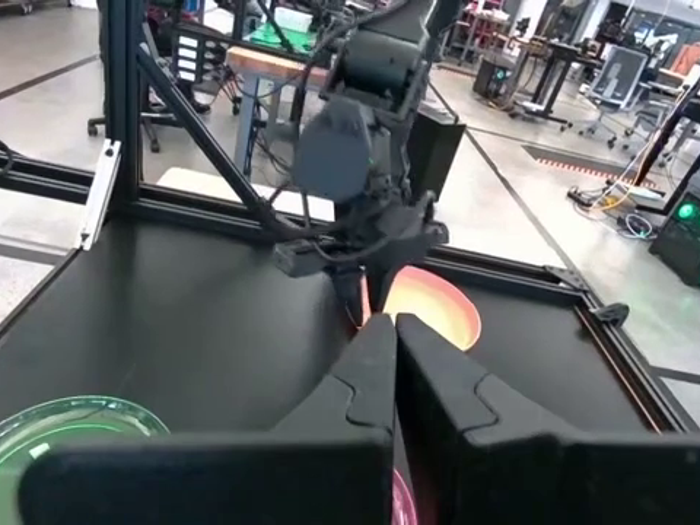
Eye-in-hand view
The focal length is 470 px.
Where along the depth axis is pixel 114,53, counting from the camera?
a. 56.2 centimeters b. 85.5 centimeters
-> a
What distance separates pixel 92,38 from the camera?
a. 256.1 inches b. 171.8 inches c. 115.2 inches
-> b
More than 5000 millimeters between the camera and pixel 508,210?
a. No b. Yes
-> a
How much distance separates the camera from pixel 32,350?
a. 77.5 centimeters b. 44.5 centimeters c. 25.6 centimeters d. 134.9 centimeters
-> b
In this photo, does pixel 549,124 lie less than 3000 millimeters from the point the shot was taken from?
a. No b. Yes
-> a
